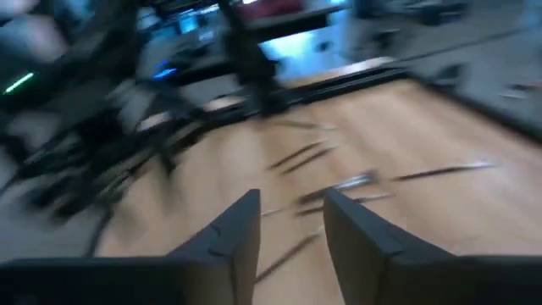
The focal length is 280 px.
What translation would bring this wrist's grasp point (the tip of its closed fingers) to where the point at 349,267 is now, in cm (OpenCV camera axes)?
(1.4, 1.5, -2.7)

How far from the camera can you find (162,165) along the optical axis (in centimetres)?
28.8

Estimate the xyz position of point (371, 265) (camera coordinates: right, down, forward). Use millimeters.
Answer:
(26, 28, 69)

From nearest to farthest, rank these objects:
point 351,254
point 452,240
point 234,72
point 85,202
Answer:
1. point 351,254
2. point 85,202
3. point 452,240
4. point 234,72

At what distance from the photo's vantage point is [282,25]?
3.065 ft

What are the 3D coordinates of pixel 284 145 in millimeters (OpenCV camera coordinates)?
(33, -19, 566)

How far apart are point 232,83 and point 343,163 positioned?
522 mm

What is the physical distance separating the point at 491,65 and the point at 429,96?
2.43 m

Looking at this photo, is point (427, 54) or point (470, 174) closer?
point (470, 174)

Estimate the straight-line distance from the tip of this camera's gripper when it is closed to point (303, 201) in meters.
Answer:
0.33

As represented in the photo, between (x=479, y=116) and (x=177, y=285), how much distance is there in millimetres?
650

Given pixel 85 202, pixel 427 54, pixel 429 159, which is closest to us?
pixel 85 202

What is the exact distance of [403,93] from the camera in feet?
2.12

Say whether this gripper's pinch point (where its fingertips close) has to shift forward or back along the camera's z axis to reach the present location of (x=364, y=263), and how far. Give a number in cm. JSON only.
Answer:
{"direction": "back", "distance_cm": 3.7}

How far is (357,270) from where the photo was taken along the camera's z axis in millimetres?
76

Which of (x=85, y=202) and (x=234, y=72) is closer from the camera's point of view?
(x=85, y=202)

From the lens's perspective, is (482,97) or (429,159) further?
(482,97)

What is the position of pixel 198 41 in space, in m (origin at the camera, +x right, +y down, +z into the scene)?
(-0.263, -0.423, 1.028)

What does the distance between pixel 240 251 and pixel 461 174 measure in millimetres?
467

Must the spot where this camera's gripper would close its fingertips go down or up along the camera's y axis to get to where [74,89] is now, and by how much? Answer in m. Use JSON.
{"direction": "up", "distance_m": 0.083}

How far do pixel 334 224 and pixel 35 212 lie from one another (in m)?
0.30

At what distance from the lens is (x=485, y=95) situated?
1.825 feet

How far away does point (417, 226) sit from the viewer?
36.0cm

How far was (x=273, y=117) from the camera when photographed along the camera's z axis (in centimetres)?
67.0

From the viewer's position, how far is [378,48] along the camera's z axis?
8.683ft

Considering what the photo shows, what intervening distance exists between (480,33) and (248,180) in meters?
3.67

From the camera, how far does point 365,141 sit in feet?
1.74
